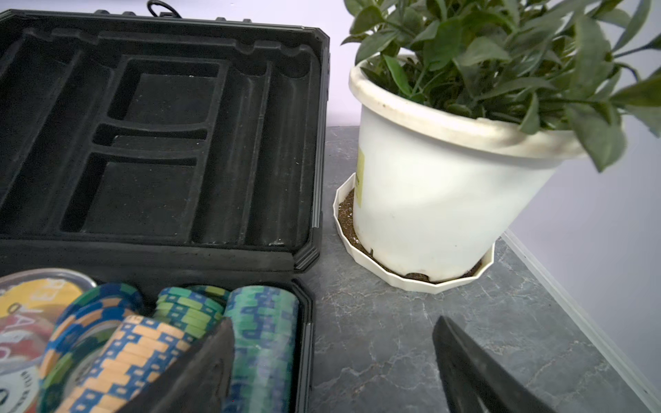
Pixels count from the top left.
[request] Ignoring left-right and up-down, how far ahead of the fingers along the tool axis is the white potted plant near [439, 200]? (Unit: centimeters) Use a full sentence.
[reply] Moving straight along its axis, the tool tip reaches the level of the white potted plant near [439, 200] after 6.5 centimeters.
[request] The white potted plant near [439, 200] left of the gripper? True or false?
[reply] False.
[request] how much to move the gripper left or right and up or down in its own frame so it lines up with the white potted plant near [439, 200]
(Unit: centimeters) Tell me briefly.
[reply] Go 6.5 centimeters right and 2.5 centimeters up.
